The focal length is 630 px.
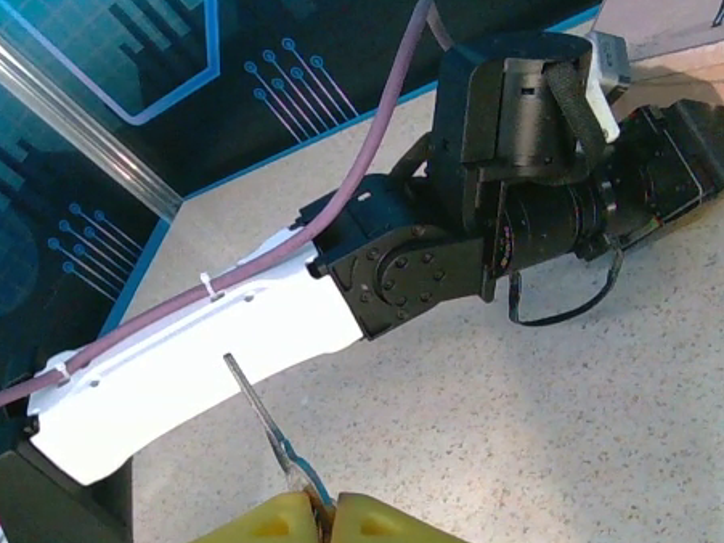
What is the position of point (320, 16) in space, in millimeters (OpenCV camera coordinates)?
(-53, -315, 788)

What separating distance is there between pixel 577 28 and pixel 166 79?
0.571 metres

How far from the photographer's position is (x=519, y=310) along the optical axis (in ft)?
1.598

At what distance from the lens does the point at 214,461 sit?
593 millimetres

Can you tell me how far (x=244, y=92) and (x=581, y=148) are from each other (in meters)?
0.695

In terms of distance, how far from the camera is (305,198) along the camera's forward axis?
2.655 ft

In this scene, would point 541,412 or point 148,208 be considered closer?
point 541,412

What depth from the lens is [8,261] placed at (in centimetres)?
89.1

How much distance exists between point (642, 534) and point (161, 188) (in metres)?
0.965

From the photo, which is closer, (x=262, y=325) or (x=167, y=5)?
(x=262, y=325)

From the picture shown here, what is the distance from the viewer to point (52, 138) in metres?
0.988

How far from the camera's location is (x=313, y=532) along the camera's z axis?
77 mm

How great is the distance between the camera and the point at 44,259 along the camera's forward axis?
3.073 ft

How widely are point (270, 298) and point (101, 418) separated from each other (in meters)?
0.108

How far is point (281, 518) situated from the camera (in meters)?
0.081

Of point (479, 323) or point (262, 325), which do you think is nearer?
point (262, 325)

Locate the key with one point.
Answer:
[272, 428]

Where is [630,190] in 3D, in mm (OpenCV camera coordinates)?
(145, -44, 354)
